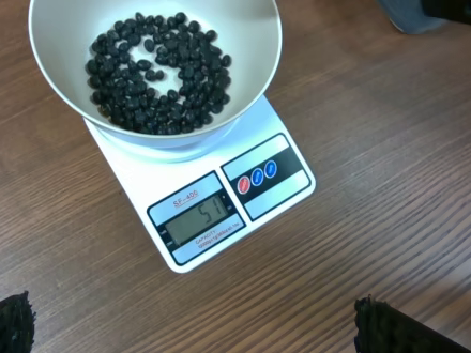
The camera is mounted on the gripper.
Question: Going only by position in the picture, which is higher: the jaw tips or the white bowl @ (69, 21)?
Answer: In the picture, the white bowl @ (69, 21) appears higher than the jaw tips.

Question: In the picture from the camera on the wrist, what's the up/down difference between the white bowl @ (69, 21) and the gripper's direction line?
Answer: Target offset 7.4 centimetres up.

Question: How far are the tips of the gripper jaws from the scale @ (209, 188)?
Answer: It's 20.3 centimetres.

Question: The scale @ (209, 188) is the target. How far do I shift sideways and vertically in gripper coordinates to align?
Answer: It's 0.6 centimetres right and 5.4 centimetres down in the gripper's frame.

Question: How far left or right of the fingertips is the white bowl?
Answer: Approximately 9.9 centimetres left.

